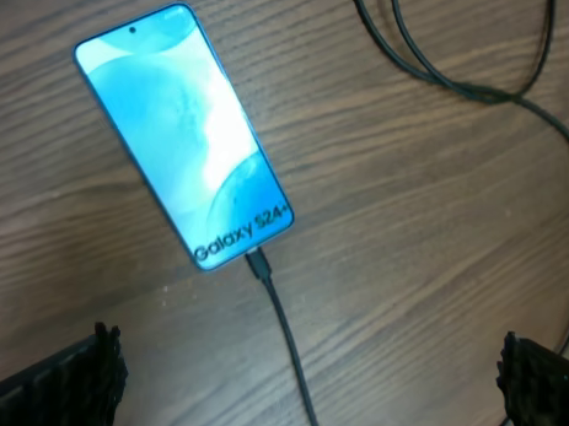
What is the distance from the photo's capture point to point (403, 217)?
31.1 centimetres

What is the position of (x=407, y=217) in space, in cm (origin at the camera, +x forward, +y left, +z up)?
(31.2, -9.8, -0.4)

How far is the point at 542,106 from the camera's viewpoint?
0.330 m

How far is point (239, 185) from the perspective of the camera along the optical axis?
0.269 m

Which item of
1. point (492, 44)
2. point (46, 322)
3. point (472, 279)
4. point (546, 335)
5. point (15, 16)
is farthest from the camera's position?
point (546, 335)

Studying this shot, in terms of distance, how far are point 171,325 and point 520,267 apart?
0.301 m

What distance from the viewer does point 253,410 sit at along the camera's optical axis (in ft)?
0.996

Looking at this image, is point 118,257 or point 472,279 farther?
point 472,279

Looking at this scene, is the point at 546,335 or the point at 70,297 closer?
the point at 70,297

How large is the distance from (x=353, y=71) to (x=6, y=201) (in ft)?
0.775

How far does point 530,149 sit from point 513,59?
78 millimetres

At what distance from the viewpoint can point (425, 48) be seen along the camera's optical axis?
0.971 ft

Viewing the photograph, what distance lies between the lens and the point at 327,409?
31.9cm

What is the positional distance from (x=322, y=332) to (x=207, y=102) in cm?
18.7

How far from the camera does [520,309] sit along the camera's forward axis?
35.4 centimetres

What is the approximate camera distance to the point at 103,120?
252 mm

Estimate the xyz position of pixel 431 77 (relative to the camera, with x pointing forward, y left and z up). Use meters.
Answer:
(0.293, -0.112, 0.102)

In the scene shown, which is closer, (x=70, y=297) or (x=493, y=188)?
(x=70, y=297)

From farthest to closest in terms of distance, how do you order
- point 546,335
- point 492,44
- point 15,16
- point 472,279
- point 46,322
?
1. point 546,335
2. point 472,279
3. point 492,44
4. point 46,322
5. point 15,16

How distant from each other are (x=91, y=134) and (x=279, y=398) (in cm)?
22.9

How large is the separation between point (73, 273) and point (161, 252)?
0.054m

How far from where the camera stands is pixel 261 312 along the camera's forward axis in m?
0.293

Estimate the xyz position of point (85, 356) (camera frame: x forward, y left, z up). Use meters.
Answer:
(0.084, 0.040, -0.029)
